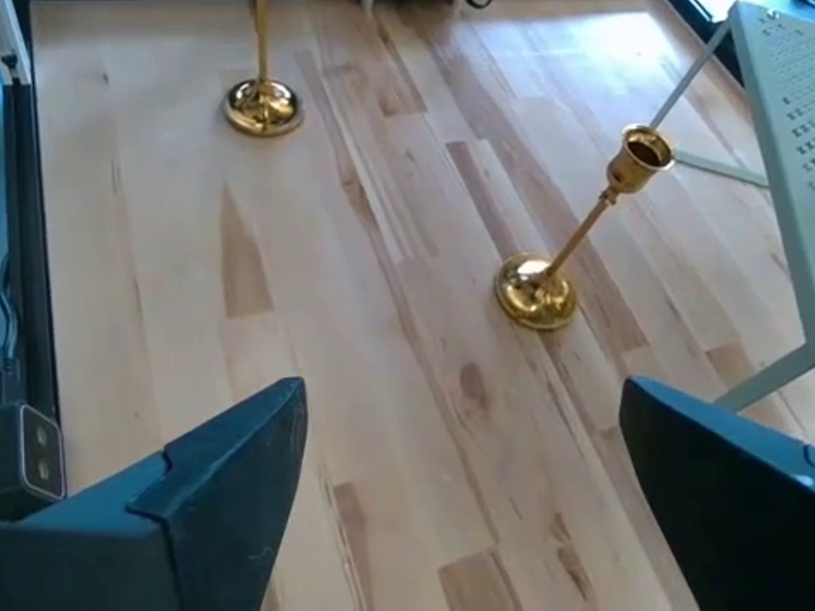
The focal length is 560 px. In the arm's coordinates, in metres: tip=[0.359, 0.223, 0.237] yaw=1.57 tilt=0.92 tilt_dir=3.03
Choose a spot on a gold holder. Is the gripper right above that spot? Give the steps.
Gold holder: at (536, 290)
Where the gripper would land: (375, 559)
Error right in the image: about 0.111 m
Error up in the image: about 0.187 m
Image right, in the arm's axes = (cos(yaw), sin(yaw)) = (cos(1.57), sin(1.57)) = (0.001, 1.000)
Image up, in the arm's axes = (-sin(yaw), cos(yaw)) = (-1.000, 0.001)
Move = error right * image right + error up * image up = 0.111 * (0.001, 1.000) + 0.187 * (-1.000, 0.001) = (-0.187, 0.111) m
Target = tip + move = (0.359, 0.223) + (-0.187, 0.111) = (0.172, 0.334) m
Distance to move = sqrt((-0.187)^2 + 0.111^2) = 0.217 m
Lined up (within 0.02 m)? 0.217 >= 0.02, so no
